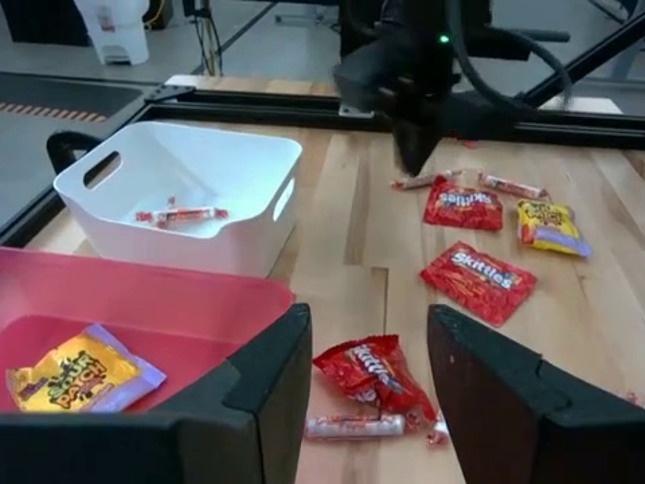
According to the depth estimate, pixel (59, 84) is 3.12 m from the camera.
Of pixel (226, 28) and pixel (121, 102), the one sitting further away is pixel (226, 28).
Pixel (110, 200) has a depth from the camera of 0.45 m.
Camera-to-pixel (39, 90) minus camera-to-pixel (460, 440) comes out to 2.95 m.
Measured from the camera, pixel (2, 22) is 4.20 m away.
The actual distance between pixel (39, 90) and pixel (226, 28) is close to 1.53 m.
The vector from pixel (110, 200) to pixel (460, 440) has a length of 0.44 m.
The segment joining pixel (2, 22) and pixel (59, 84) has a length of 1.88 m.
